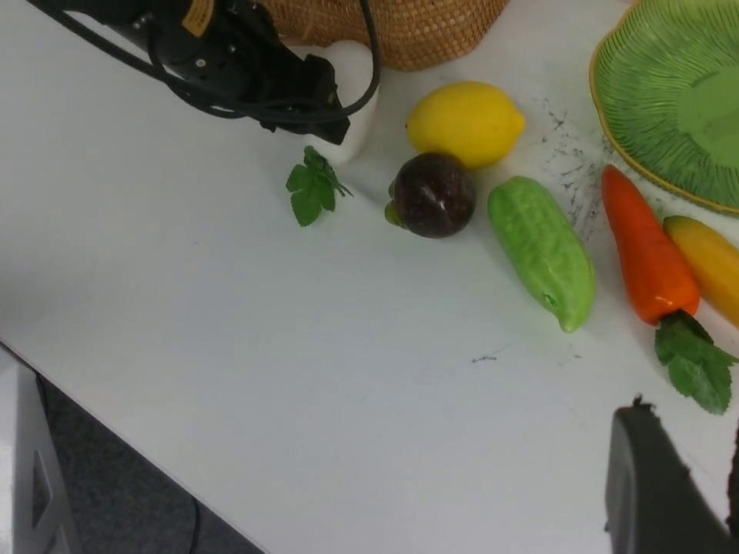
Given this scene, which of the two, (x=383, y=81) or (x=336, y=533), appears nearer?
(x=336, y=533)

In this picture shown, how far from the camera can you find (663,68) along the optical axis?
572 millimetres

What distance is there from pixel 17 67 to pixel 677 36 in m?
0.63

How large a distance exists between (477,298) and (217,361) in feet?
0.64

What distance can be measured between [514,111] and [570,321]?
0.17 m

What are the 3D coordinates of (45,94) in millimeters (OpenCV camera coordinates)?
(-309, -175, 702)

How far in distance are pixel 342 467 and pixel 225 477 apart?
0.257ft

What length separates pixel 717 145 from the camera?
0.53 metres

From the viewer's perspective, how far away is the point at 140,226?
594 mm

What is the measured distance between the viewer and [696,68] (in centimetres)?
57.1

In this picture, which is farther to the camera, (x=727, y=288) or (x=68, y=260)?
(x=68, y=260)

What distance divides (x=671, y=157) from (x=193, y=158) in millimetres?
397

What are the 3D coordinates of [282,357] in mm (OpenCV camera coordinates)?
(-62, 58, 507)

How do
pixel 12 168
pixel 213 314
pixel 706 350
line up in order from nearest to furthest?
pixel 706 350, pixel 213 314, pixel 12 168

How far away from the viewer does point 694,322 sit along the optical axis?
426 mm

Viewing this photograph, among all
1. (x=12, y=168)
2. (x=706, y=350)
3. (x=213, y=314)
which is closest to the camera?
(x=706, y=350)

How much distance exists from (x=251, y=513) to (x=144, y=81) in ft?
1.42

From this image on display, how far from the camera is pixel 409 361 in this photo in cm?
48.7

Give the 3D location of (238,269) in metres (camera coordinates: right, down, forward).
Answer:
(-0.102, -0.006, 0.554)

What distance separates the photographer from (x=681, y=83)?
22.32 inches

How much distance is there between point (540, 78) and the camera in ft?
1.98

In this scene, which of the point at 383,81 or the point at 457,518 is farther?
the point at 383,81

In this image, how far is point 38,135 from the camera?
26.49 inches
